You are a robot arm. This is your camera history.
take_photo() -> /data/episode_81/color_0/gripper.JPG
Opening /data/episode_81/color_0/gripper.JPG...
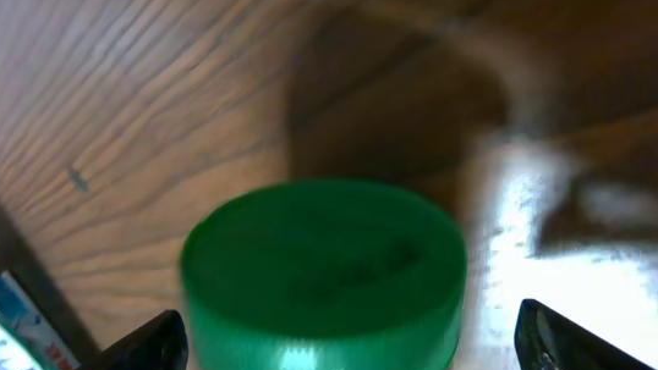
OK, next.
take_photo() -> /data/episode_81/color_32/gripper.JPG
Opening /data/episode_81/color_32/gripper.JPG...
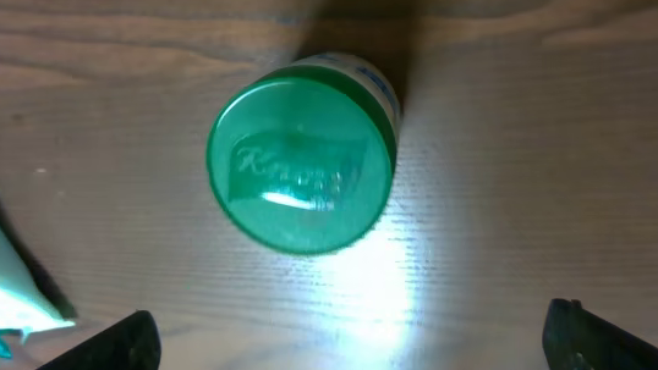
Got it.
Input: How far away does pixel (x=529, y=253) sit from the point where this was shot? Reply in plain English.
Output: Around 8.6 in.
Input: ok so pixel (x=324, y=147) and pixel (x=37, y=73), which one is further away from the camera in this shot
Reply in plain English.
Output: The farther one is pixel (x=37, y=73).
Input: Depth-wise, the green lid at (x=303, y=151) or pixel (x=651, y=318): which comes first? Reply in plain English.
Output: The green lid at (x=303, y=151) is closest.
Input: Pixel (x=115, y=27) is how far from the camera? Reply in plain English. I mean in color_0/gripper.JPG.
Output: I'd estimate 5.9 in.
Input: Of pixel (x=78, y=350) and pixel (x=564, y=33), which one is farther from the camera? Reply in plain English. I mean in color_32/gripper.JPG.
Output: Pixel (x=564, y=33) is farther.
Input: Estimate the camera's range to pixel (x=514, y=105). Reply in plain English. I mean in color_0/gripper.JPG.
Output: Somewhere near 3.6 in.
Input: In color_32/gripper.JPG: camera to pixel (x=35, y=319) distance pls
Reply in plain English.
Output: Roughly 11.9 in from the viewpoint.
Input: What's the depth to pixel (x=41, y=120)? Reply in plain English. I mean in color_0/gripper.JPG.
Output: Maybe 8.1 in.
